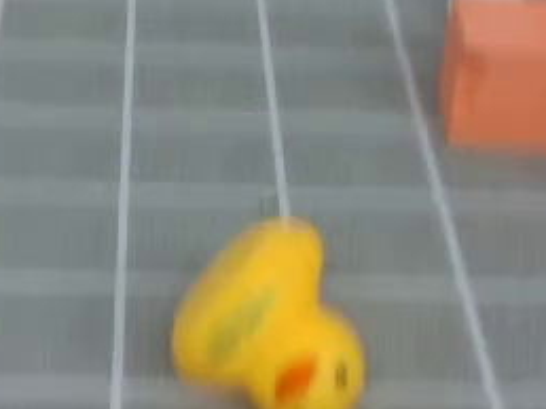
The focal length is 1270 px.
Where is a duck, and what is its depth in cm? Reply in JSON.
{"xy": [269, 325], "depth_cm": 30.7}
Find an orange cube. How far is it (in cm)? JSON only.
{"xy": [508, 68], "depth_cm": 40.0}
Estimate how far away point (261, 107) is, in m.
0.435
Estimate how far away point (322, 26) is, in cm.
47.6
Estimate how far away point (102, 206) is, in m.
0.390
